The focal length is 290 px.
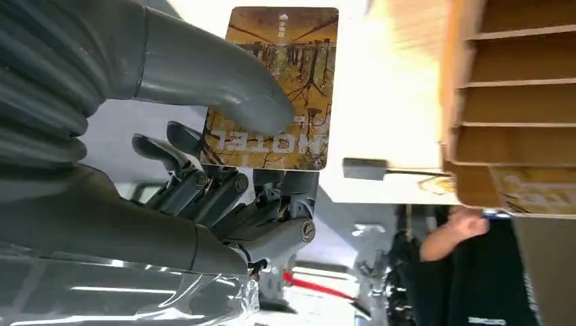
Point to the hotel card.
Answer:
(310,76)

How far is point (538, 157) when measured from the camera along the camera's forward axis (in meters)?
0.190

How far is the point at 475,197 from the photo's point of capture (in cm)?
21.7

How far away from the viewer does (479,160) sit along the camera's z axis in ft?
0.657
